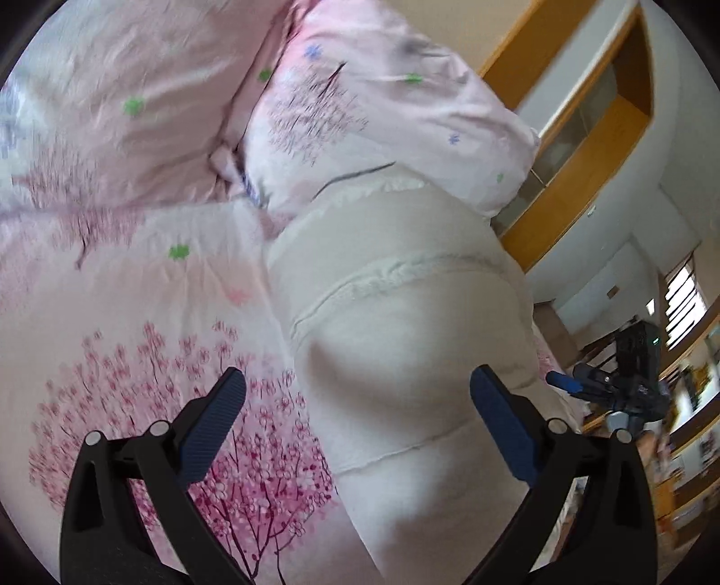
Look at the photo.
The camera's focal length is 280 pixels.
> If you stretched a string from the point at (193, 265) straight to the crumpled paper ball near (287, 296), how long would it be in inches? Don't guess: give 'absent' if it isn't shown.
absent
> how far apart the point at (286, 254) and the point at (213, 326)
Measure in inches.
3.3 inches.
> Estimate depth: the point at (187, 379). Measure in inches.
6.6 inches.
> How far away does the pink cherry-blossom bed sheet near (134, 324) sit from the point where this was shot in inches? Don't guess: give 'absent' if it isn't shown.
6.6 inches.
